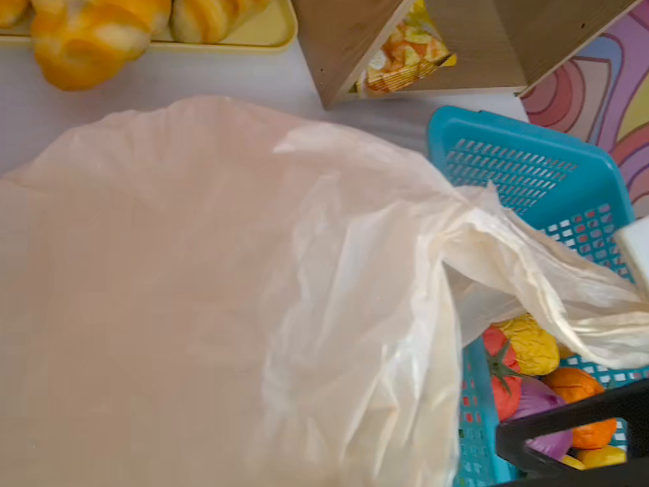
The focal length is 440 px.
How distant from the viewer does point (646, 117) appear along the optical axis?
0.515 meters

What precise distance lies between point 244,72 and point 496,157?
0.231 metres

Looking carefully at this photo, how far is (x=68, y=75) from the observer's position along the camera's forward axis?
288 millimetres

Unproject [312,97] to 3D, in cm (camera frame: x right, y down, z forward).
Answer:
(-0.8, -12.4, 41.5)

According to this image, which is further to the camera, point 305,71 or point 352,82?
point 305,71

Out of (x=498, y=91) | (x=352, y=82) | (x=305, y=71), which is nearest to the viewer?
(x=352, y=82)

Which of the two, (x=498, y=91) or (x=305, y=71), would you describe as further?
(x=498, y=91)

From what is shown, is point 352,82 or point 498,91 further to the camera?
point 498,91

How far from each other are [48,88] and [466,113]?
0.956 feet

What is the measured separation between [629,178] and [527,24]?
226mm

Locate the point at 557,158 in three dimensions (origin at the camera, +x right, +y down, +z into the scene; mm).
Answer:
(227, -76, 409)

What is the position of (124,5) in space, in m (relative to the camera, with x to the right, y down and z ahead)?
(-0.126, -0.141, 0.304)

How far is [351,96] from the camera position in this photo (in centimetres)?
42.0

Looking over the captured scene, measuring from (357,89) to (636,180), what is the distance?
1.286ft

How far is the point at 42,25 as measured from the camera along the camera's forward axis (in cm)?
28.9

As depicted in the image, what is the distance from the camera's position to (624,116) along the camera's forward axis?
53.4cm

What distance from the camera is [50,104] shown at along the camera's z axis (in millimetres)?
307

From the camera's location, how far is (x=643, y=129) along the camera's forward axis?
0.518 meters

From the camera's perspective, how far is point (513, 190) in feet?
1.441

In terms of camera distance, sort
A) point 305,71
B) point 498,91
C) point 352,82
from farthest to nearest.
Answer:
point 498,91 → point 305,71 → point 352,82

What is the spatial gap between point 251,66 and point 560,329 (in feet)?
1.113

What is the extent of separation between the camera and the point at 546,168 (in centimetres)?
41.9

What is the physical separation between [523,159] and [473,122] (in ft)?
0.291
